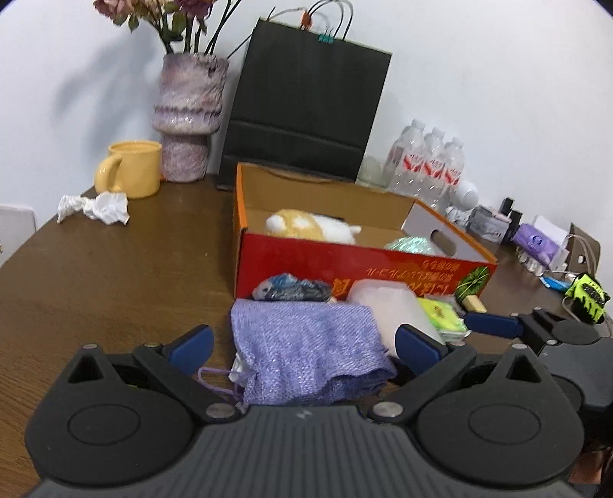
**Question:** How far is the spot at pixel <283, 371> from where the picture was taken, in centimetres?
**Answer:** Maybe 13.7 cm.

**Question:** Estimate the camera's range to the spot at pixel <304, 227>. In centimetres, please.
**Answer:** Close to 29.6 cm.

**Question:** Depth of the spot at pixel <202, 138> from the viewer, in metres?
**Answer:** Approximately 0.475 m.

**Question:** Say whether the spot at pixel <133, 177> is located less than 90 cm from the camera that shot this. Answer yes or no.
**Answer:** Yes

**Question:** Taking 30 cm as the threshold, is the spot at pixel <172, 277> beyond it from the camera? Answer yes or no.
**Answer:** No

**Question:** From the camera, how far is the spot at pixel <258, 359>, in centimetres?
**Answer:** It's roughly 14.6 cm from the lens.

